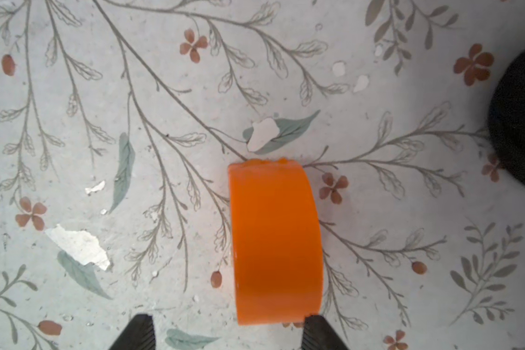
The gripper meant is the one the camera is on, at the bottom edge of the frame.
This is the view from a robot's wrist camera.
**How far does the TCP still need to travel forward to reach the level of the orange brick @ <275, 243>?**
2.5 cm ahead.

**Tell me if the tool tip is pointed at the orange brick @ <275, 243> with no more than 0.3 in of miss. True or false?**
False.

